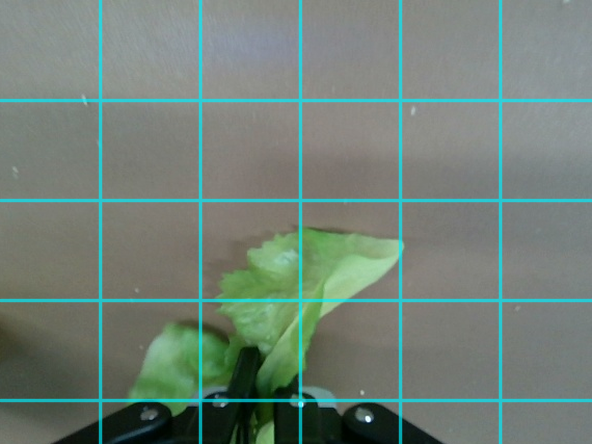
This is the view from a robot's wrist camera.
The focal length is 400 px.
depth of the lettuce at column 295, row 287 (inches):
5.8
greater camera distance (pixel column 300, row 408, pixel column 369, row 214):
pixel column 369, row 214
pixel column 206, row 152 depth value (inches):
5.7
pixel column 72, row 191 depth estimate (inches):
6.0
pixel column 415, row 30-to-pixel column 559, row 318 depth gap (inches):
0.9
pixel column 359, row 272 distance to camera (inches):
5.7
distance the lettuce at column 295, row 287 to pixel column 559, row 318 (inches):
4.0
